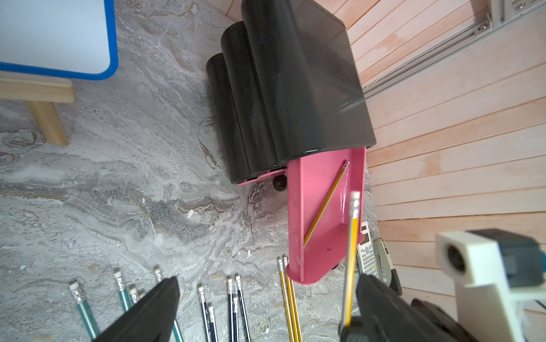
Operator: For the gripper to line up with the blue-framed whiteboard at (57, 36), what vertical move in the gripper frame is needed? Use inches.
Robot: up by 4.3 inches
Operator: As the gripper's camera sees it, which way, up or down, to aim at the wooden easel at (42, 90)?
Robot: up
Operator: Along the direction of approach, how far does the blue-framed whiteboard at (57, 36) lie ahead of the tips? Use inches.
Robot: 4.2 inches
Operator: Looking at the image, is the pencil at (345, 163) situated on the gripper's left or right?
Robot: right
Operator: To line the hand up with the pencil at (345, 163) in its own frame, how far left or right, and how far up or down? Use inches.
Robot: right by 5.2 inches, down by 1.7 inches
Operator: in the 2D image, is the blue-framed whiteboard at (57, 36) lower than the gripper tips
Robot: no
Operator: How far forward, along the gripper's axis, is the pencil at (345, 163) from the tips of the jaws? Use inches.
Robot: 9.4 inches
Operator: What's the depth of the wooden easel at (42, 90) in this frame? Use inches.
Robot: 5.9 inches
